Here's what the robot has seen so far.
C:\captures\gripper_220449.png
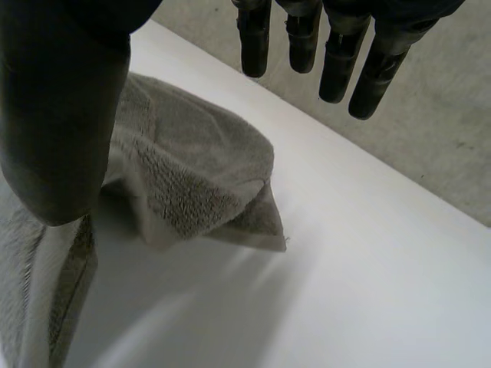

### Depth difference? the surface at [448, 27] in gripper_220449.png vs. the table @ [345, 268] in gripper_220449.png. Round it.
21 cm

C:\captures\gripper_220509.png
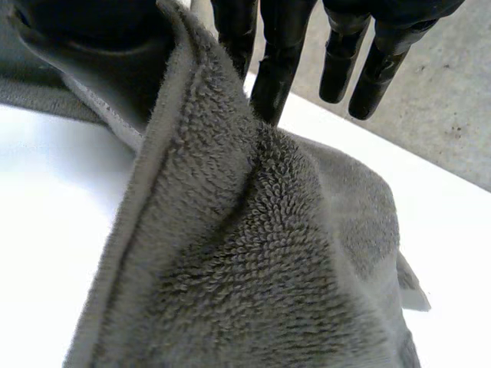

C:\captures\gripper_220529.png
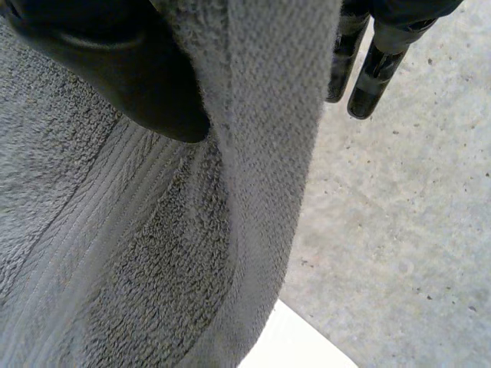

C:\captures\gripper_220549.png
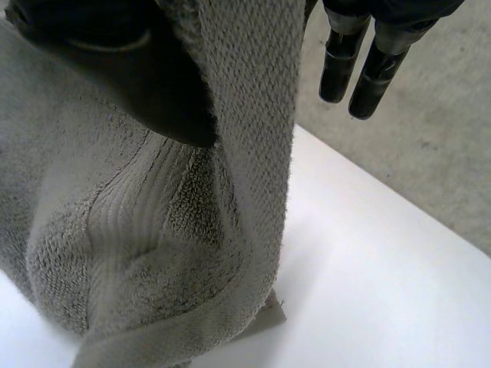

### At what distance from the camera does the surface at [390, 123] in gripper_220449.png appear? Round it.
62 cm

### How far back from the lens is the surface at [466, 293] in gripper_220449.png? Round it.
36 cm

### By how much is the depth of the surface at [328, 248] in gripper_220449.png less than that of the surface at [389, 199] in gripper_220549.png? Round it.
23 cm

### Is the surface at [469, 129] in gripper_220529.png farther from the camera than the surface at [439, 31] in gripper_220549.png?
yes

